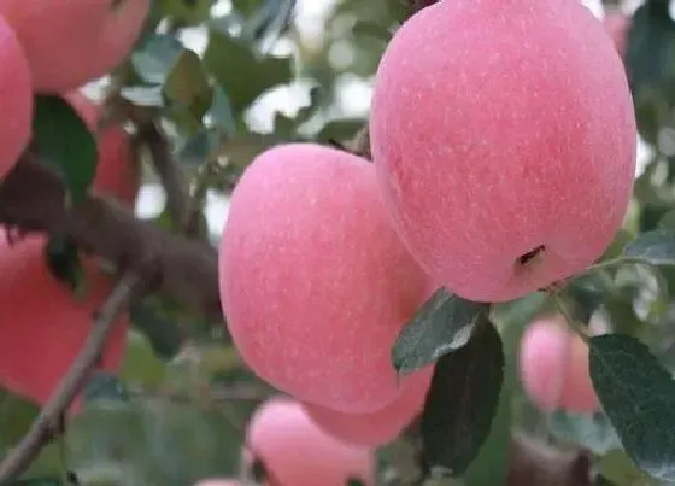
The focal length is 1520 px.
Input: How far away does the leaf at pixel [463, 402] sit from the point where this was shot in cm?
Output: 48 cm
Input: Give me the range from the camera to the ripe apple at pixel [316, 279]. In cm, please.
Output: 45 cm
Input: whats closer to the camera the spot at [458, 45] or the spot at [380, 328]
Output: the spot at [458, 45]
Input: How far away from the viewer does the spot at [311, 308] sit in cm?
Output: 45 cm
Input: What's the depth of the spot at [101, 119] in this frame in cm?
Output: 58 cm
Input: How far are the leaf at pixel [463, 402] and the ripe apple at pixel [316, 279] from each other in cm?
Output: 6 cm
Input: Next, the distance between the spot at [101, 119] and the spot at [458, 45]. In cm, please.
Output: 22 cm
